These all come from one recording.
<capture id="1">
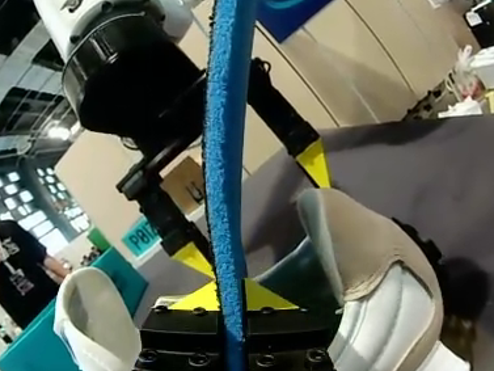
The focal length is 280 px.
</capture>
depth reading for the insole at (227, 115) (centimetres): 6.4
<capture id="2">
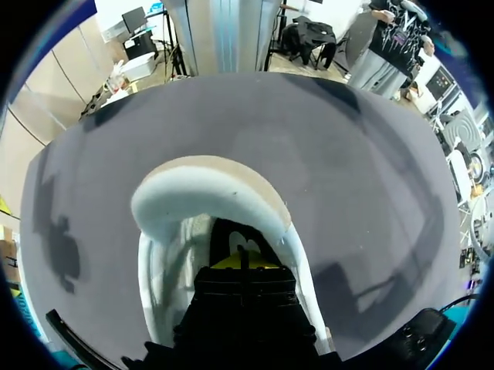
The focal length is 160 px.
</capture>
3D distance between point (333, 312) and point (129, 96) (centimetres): 44.8
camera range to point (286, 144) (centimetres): 18.2
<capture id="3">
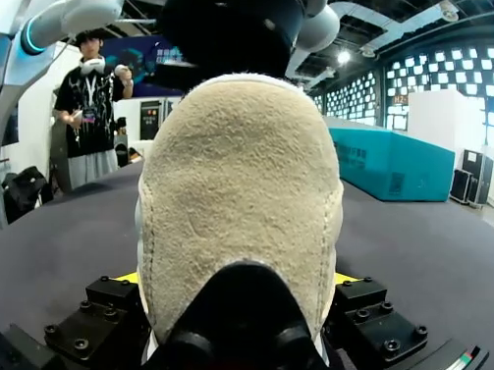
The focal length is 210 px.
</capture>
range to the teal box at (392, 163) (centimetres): 33.8
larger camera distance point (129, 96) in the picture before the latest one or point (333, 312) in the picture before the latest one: point (129, 96) in the picture before the latest one
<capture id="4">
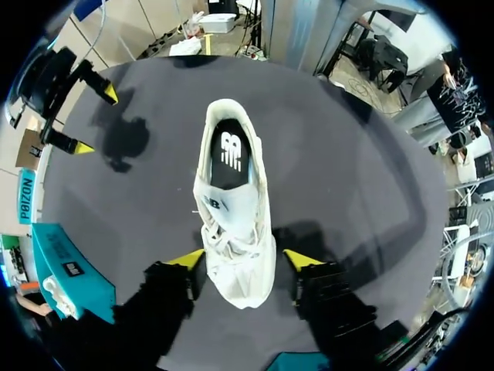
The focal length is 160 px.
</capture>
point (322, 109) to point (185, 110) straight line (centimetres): 29.2
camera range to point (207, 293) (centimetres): 24.3
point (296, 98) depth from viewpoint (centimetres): 30.0
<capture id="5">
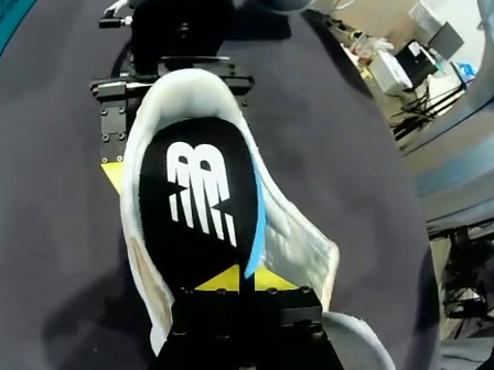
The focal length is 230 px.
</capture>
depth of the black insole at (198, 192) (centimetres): 10.7
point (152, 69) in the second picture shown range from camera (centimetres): 136.6
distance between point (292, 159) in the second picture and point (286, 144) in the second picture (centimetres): 2.1
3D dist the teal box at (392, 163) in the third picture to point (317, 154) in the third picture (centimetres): 38.4
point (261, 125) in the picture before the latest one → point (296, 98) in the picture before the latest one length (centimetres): 11.1
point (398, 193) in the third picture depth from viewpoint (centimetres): 35.5
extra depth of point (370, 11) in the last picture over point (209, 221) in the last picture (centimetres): 161.7
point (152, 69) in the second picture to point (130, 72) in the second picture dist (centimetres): 28.0
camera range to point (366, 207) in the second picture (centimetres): 16.1
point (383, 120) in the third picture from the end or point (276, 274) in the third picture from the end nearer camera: point (276, 274) in the third picture from the end
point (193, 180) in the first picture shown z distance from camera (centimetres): 152.1
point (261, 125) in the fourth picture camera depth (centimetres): 29.0
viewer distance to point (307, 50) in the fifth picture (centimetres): 33.8
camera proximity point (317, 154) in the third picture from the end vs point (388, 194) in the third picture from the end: point (317, 154) in the third picture from the end
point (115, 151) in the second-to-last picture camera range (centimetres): 29.1
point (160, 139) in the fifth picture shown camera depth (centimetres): 11.1
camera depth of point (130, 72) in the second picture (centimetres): 122.7
